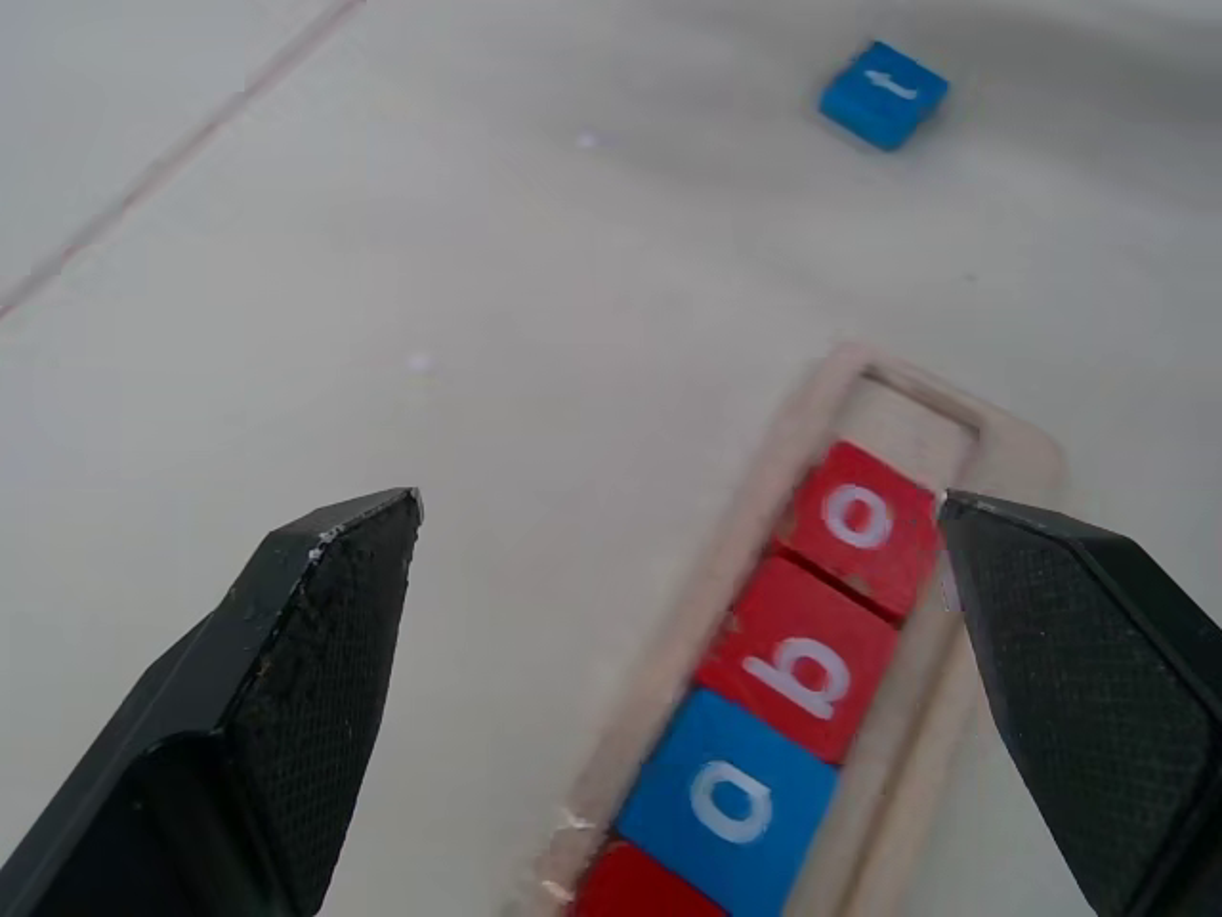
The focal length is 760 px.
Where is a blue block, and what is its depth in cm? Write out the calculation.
Position in the image: (728, 803)
Endpoints: (652, 756), (804, 854)
Apparent span = √((804 − 652)² + (854 − 756)²) = 181 px
Physical span ≈ 3.1 cm
Distance from the camera = focal length × physical span / apparent span = 760 × 3.1 / 181 = 13.0 cm
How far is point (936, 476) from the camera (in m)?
0.18
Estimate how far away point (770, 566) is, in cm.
15.5
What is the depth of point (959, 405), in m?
0.19
